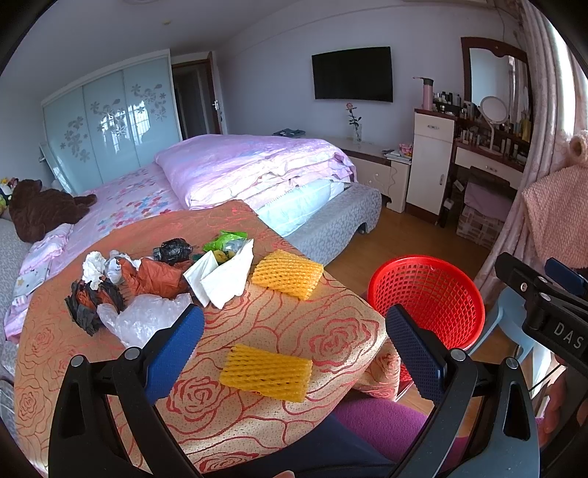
From the viewpoint of this shot, is the crumpled black bag at (173, 251) under 20 centimetres away? True or false?
=> false
Estimate the camera's range to the green wrapper at (222, 241). No need to be exact. Spell it out.
=> thirty-four centimetres
Tell me how much more distant the surface at (465, 183) is than the orange-brown wrapper at (154, 276). No need to be exact. Spell it out.
=> one hundred six centimetres
So is the orange rose-patterned cloth at (257, 324) further from the camera than 58 centimetres, would you say? True or false?
=> false
How far is it from the green wrapper at (222, 241) over to the orange-brown wrapper at (154, 276)? No need to be exact. Spell it out.
=> thirteen centimetres
What depth would a depth sensor at the camera report for the surface at (244, 263)? No need to be exact. Spell it out.
=> twenty-six centimetres
